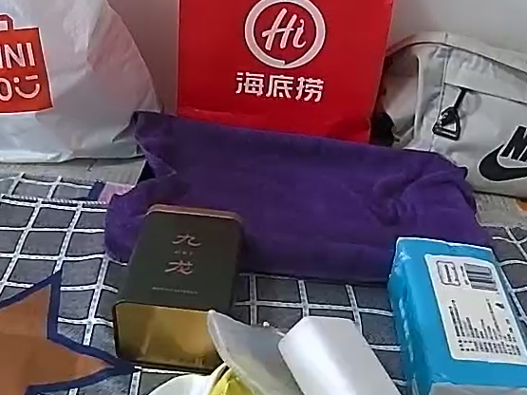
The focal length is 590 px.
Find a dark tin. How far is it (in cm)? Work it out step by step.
Position in the image: (178, 286)
Edges: (123, 274), (232, 302)
Size in the image = sqrt((232 - 123)**2 + (302 - 274)**2) = 113 px
Actual size ~ 7.9 cm
Depth = focal length * actual size / size in the image = 590 * 7.9 / 113 = 41.2 cm
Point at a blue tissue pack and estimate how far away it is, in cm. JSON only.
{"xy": [462, 333], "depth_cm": 39.1}
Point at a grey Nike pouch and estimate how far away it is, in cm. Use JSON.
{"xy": [515, 120], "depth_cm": 62.1}
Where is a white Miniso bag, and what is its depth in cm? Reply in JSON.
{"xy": [26, 25], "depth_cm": 49.0}
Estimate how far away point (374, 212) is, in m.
0.594
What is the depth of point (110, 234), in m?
0.496
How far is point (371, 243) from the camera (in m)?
0.550
